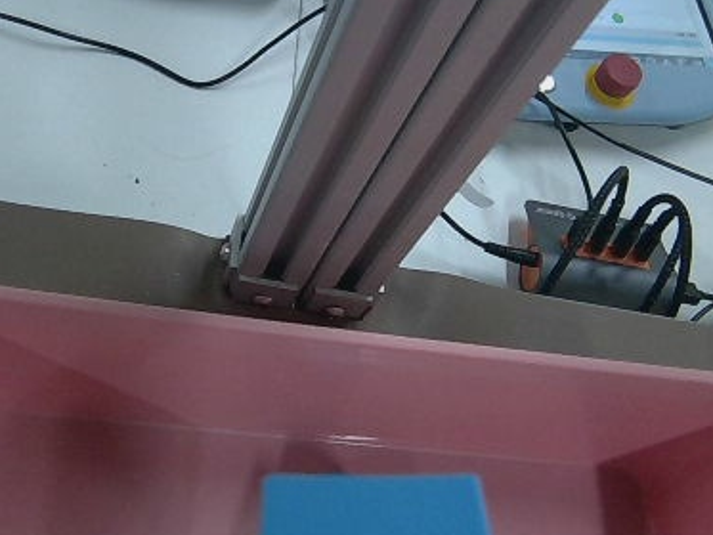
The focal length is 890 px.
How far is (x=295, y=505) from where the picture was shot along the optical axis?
16.1 cm

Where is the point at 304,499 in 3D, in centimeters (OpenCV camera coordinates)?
(-0.9, 4.2, 16.2)

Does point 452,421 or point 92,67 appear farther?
point 92,67

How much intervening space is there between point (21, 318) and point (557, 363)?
17.9 centimetres

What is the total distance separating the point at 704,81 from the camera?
25.98 inches

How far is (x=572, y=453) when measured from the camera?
398 millimetres

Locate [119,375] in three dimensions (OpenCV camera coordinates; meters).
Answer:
(-0.085, 0.039, 0.318)

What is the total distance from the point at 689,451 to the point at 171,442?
21.6cm

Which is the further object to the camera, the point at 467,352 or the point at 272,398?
the point at 272,398

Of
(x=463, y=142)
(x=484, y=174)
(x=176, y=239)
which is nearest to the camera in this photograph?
(x=463, y=142)

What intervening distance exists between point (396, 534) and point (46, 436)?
229mm

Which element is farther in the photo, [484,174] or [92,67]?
[484,174]

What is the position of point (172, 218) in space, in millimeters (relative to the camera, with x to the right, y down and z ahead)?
(-110, -29, 525)

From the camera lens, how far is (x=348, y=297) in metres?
0.39

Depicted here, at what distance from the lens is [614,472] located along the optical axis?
16.31 inches

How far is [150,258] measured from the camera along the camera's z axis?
389mm

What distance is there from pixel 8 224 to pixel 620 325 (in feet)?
0.97

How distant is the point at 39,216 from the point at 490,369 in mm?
206

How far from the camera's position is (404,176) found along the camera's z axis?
11.94 inches

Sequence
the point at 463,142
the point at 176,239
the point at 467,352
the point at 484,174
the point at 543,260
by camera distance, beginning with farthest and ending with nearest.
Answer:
1. the point at 484,174
2. the point at 543,260
3. the point at 176,239
4. the point at 467,352
5. the point at 463,142

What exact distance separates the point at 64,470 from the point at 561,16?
24.6 cm

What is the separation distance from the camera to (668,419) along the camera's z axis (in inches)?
14.28

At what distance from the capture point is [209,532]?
13.79 inches
